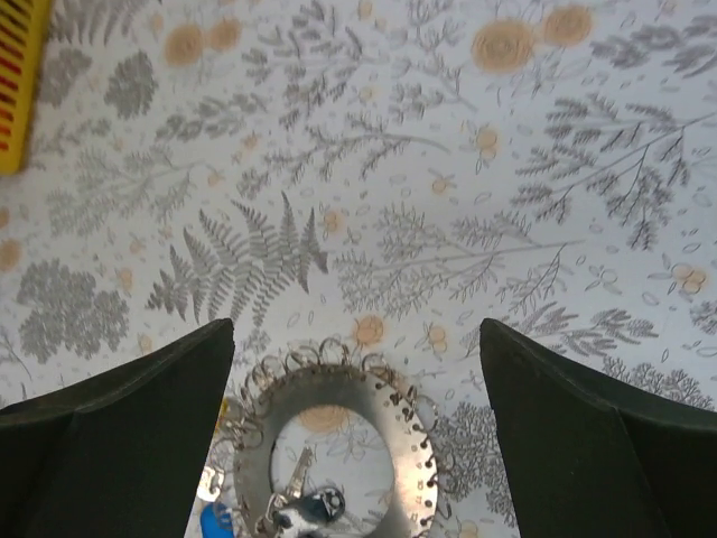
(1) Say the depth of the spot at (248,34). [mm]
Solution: About 354 millimetres.
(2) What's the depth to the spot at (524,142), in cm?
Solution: About 27.9 centimetres.
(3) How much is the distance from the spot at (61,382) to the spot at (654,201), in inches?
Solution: About 17.9 inches.
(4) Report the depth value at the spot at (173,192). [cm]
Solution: About 35.6 centimetres.
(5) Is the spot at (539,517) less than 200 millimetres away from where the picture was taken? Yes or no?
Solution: Yes.
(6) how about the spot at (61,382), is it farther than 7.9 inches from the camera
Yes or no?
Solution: Yes.
